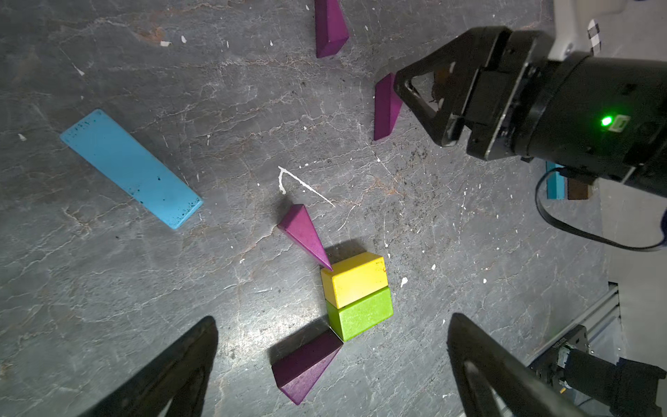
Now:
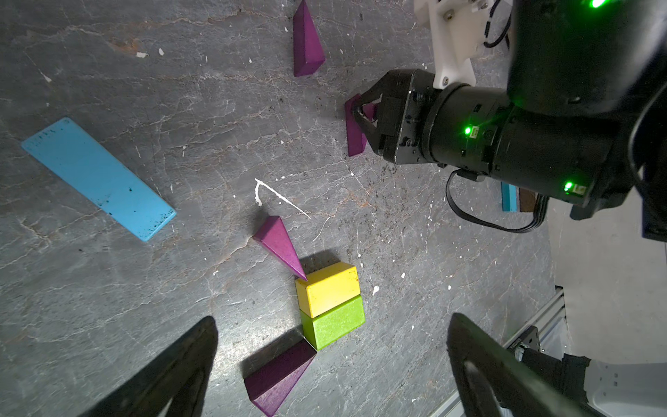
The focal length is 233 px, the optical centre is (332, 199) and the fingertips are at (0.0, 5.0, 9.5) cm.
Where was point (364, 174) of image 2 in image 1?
[392, 159]
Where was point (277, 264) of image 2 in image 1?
[302, 253]
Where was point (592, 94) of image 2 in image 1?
out of view
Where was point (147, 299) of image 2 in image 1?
[178, 285]
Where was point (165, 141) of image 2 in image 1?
[190, 130]
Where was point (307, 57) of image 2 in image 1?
[330, 36]
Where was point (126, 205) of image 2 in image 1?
[155, 194]
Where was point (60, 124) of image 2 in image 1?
[93, 115]
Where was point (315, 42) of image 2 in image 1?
[338, 19]
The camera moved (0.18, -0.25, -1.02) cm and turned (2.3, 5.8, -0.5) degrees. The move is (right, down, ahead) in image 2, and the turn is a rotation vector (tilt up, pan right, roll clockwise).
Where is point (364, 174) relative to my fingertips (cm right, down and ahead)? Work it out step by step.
Match in image 1: (392, 159)
Lens distortion: small
Corrected for the turn = (392, 159) rotated by (-2.3, -5.8, 0.5) degrees = (367, 170)
Disparity in y = 170 - 174 = -4 px, too small to triangulate
Depth ≈ 29.7 cm
Right of the camera ≈ 4.1 cm
Down from the camera ≈ -3.0 cm
From the fingertips = (right, down, depth) - fingertips = (4.1, -3.0, 29.7) - (0.0, 5.0, 9.5) = (4.1, -8.0, 20.2) cm
Would closing now pinch that exact spot? no
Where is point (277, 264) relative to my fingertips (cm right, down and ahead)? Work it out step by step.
Match in image 1: (302, 253)
Lens distortion: small
Corrected for the turn = (302, 253) rotated by (-2.3, -5.8, 0.5) degrees = (277, 264)
Disparity in x = 277 - 277 = 0 px, too small to triangulate
Depth ≈ 23.3 cm
Right of the camera ≈ -5.6 cm
Down from the camera ≈ 6.1 cm
From the fingertips = (right, down, depth) - fingertips = (-5.6, 6.1, 23.3) - (0.0, 5.0, 9.5) = (-5.6, 1.1, 13.8) cm
Would closing now pinch that exact spot? no
